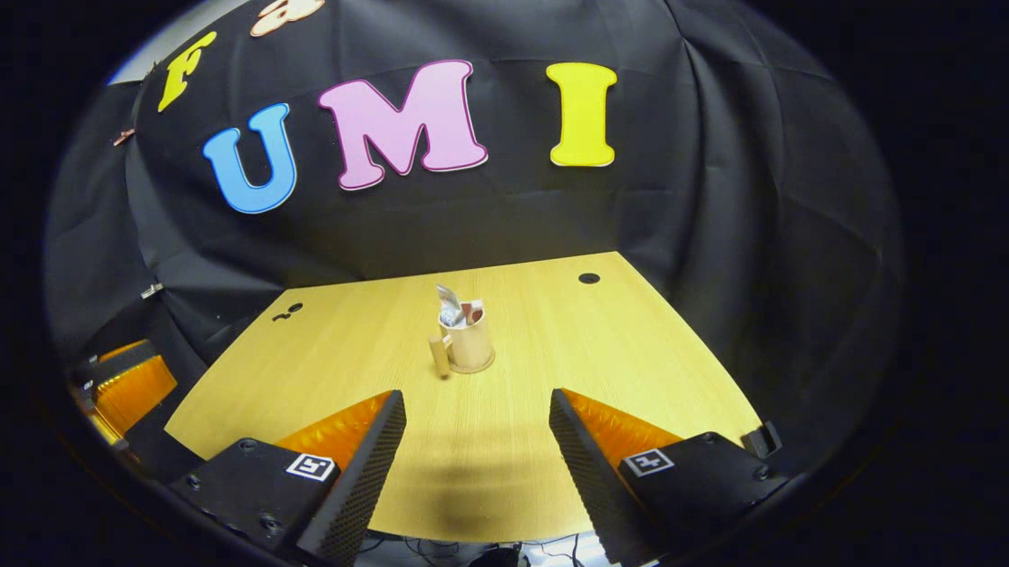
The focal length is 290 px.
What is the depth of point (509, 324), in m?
0.573
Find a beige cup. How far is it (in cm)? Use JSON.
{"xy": [460, 349], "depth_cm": 45.3}
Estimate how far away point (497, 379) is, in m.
0.433
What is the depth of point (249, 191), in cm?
61.9
